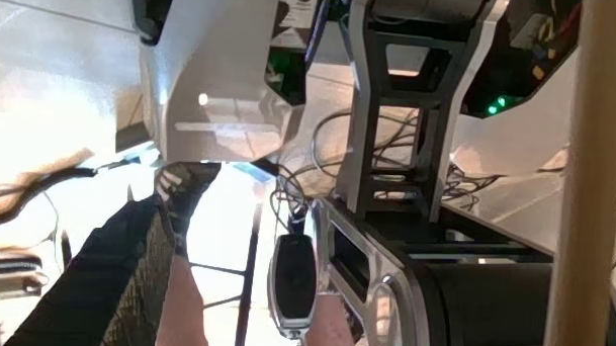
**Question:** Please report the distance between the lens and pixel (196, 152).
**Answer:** approx. 0.869 metres

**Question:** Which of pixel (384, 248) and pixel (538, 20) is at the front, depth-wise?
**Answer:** pixel (384, 248)

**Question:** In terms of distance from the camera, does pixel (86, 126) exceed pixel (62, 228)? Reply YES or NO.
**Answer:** NO

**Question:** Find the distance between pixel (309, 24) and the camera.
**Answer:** approx. 0.720 metres

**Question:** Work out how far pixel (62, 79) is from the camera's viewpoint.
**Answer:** approx. 1.136 metres

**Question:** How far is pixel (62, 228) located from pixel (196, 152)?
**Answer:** approx. 0.916 metres

